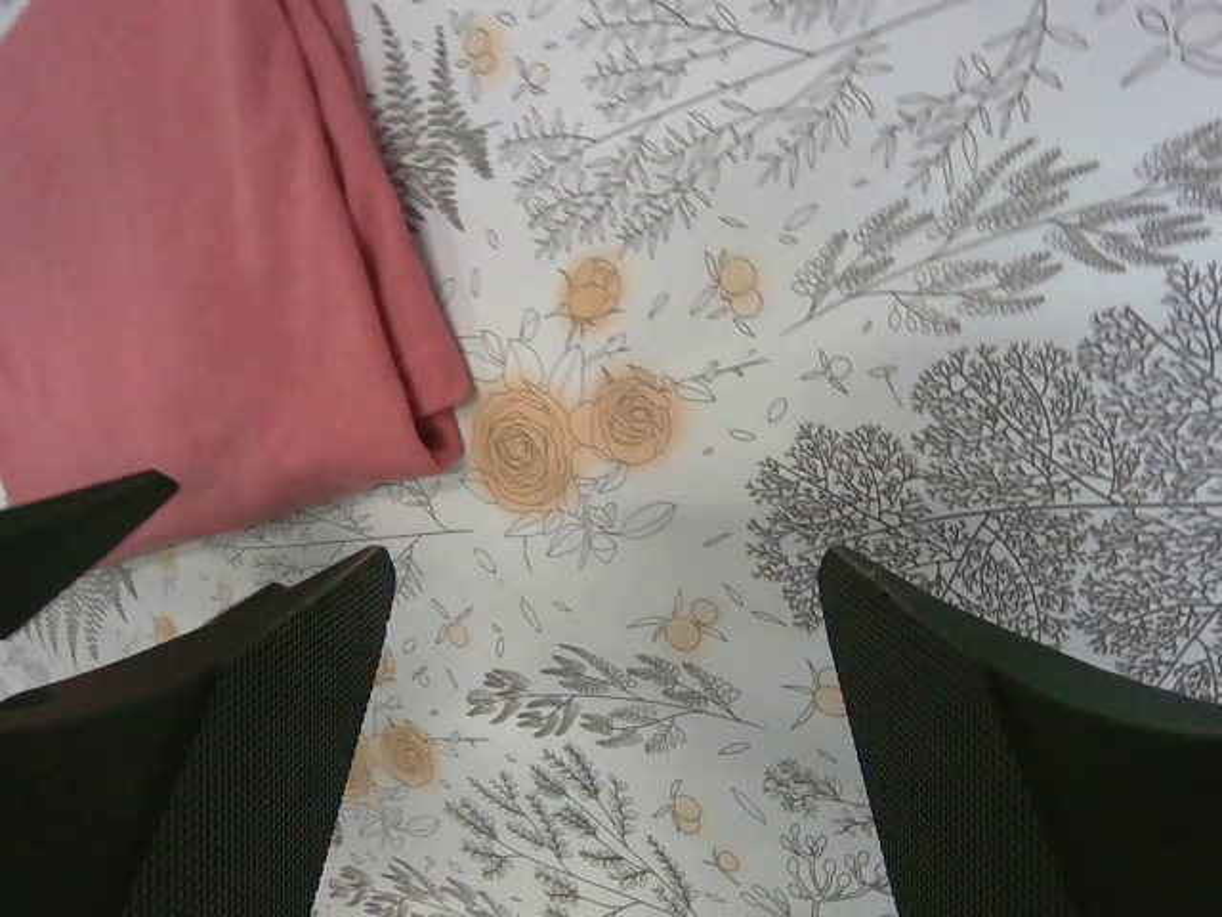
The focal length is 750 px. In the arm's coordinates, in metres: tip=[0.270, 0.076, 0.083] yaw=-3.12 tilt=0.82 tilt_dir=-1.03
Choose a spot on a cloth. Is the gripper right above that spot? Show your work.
Cloth: pixel (222, 323)
Going straight down, the gripper lands at: (730, 491)
Error right in the picture ≈ -0.183 m
Error up in the picture ≈ 0.048 m
Picture right, in the arm's axes = (cos(yaw), sin(yaw)) = (cos(-3.12), sin(-3.12)) = (-1.000, -0.022)
Picture up, in the arm's axes = (-sin(yaw), cos(yaw)) = (0.022, -1.000)
Move = error right * picture right + error up * picture up = -0.183 * (-1.000, -0.022) + 0.048 * (0.022, -1.000) = (0.184, -0.044) m
Goal = tip + move = (0.270, 0.076) + (0.184, -0.044) = (0.454, 0.032) m
Length of the move = sqrt(0.184^2 + (-0.044)^2) = 0.189 m
Lined up (within 0.02 m)? 0.189 >= 0.02, so no
